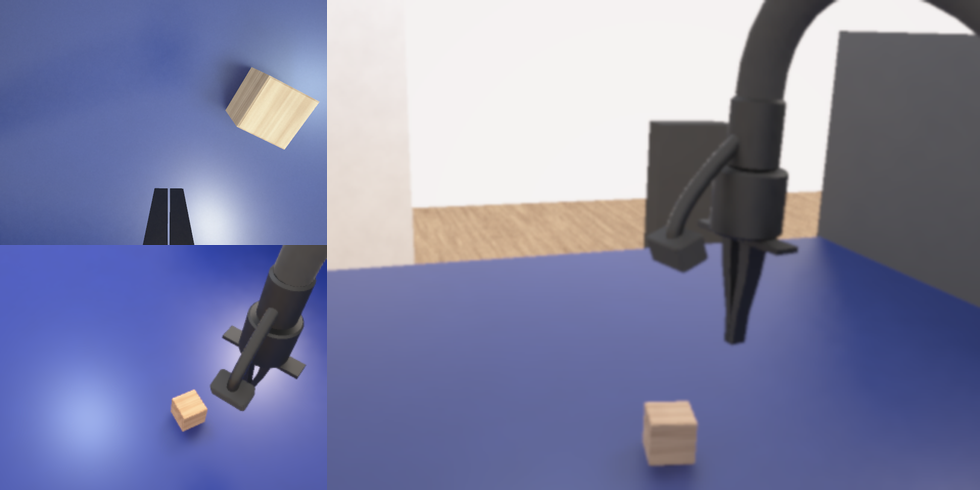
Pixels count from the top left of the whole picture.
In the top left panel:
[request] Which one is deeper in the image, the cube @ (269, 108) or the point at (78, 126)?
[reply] the point at (78, 126)
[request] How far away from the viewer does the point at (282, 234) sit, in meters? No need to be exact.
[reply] 0.31 meters
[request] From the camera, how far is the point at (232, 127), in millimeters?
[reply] 260 millimeters
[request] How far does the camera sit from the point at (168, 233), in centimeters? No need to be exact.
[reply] 31 centimeters
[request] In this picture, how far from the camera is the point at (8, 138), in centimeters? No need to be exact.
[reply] 27 centimeters
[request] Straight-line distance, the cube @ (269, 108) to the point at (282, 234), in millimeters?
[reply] 189 millimeters
